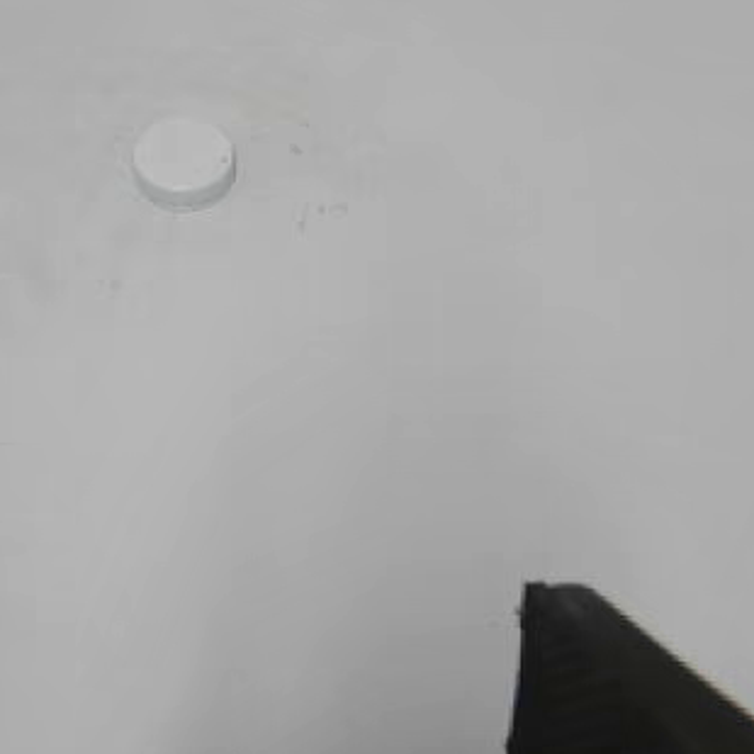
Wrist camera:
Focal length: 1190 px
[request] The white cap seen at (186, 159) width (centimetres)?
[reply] I'd say 3.8 cm.
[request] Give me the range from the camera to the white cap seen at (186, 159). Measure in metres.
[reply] Roughly 0.462 m.
